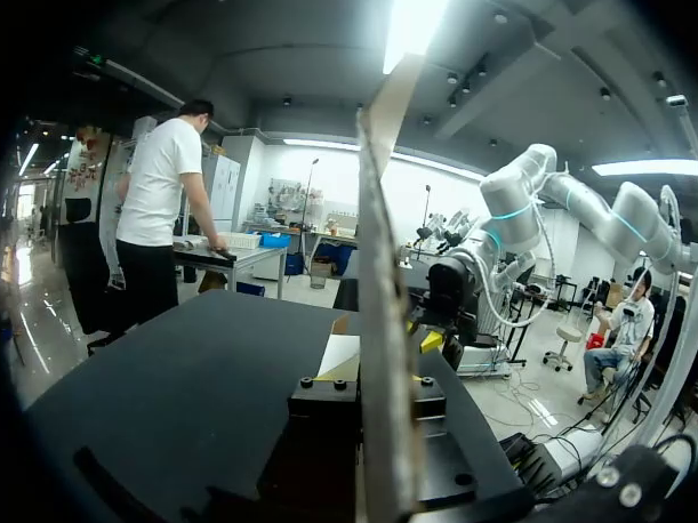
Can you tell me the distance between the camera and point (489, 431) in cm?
25.1

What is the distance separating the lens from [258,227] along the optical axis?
14.083ft

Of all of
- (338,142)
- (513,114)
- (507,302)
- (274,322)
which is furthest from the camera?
(338,142)

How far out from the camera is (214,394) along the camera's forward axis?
10.89 inches

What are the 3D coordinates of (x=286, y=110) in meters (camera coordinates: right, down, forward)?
(-1.243, -2.897, 3.838)

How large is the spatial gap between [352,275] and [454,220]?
133.1cm

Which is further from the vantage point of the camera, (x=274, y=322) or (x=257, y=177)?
(x=257, y=177)

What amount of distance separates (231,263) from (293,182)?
12.295 feet

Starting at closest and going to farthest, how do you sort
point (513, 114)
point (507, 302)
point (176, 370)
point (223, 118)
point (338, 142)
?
point (176, 370) < point (507, 302) < point (513, 114) < point (223, 118) < point (338, 142)

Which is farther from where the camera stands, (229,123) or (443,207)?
(443,207)

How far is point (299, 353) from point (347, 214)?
4.288m

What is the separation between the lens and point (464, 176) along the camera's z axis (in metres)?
4.533

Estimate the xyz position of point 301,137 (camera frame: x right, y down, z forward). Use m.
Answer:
(-0.943, -2.367, 4.107)

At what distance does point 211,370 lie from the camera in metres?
0.330

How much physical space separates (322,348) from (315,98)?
4.373 meters

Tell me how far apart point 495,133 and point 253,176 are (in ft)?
15.234

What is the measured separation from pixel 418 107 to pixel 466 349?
3.791 meters

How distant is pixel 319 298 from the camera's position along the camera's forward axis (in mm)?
3066

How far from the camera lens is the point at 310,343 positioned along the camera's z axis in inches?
19.53

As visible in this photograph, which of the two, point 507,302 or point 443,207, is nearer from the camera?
point 507,302

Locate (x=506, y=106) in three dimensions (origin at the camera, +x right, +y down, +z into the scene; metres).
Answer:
(2.235, -2.330, 2.408)

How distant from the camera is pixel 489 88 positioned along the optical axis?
185.7cm

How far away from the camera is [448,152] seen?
155.08 inches
